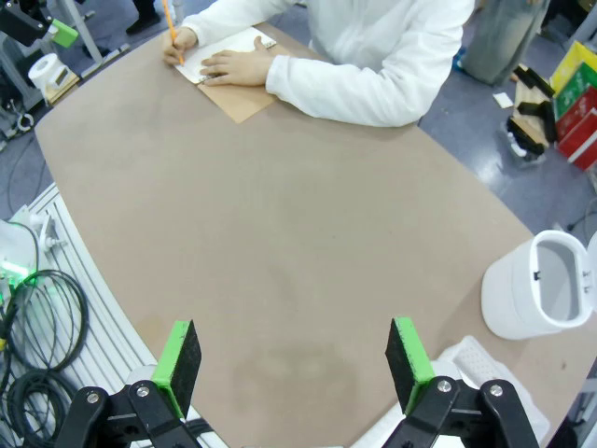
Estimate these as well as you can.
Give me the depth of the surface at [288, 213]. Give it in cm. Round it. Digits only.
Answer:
52
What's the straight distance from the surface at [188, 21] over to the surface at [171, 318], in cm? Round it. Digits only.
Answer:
63
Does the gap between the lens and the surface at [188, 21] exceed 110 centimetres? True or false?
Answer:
False.
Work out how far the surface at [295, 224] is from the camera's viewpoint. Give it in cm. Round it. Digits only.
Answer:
52
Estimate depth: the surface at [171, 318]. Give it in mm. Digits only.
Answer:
459
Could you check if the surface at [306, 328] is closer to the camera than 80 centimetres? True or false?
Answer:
True.
